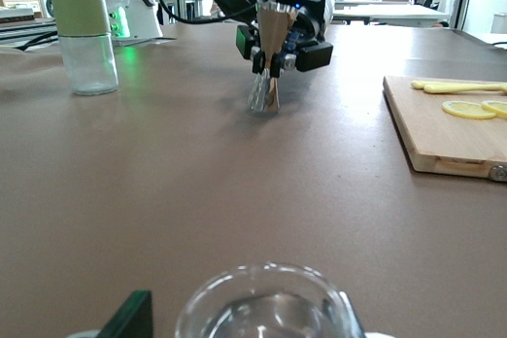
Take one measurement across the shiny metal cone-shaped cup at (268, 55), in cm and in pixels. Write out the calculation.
Actual size ≈ 12.9 cm
Endpoints: (258, 110), (279, 4)
Size in pixels = √((279 − 258)² + (110 − 4)²) = 108 px
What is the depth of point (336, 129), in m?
0.420
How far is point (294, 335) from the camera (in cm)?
14.5
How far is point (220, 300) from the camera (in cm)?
16.2
